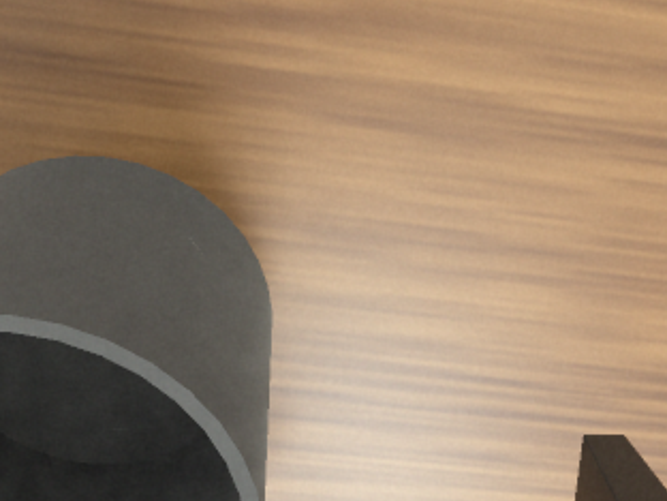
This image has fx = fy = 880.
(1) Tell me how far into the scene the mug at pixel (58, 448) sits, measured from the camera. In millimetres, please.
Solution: Approximately 232 mm.
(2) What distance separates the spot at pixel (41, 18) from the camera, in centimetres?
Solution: I'd estimate 19.0 cm.
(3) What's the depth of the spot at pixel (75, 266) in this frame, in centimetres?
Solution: I'd estimate 15.3 cm.
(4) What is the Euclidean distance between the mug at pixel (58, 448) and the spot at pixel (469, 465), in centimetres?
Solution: 11.0 cm
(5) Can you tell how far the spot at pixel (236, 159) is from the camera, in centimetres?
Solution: Close to 20.6 cm.
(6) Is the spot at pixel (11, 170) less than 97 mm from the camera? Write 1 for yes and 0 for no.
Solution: 0
